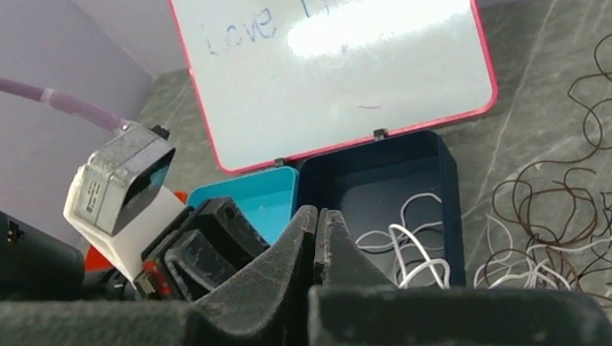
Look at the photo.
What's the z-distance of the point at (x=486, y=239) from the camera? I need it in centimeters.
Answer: 51.0 centimeters
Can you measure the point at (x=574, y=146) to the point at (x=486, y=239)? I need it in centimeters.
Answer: 13.6 centimeters
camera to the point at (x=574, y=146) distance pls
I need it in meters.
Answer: 0.505 meters
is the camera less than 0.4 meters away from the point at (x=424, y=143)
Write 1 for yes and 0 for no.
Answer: 0
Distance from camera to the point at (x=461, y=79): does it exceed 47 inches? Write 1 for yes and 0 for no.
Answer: 0
